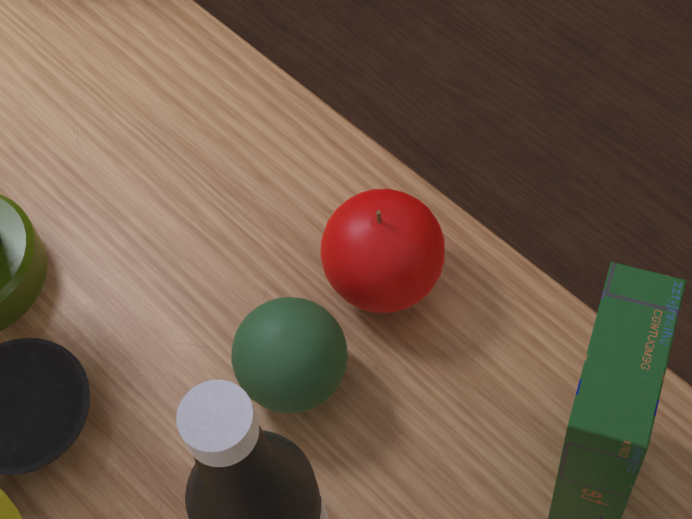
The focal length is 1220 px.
Question: does the ball at (x=289, y=355) sit further than 200 cm away from the lens
Return a boolean.
Answer: false

Question: What depth does the camera see the box at (x=617, y=394) at (centimetres)?
Answer: about 52.3 cm

Question: At what distance from the camera does point (x=70, y=379) appear (centimetres)?
Answer: about 72.9 cm

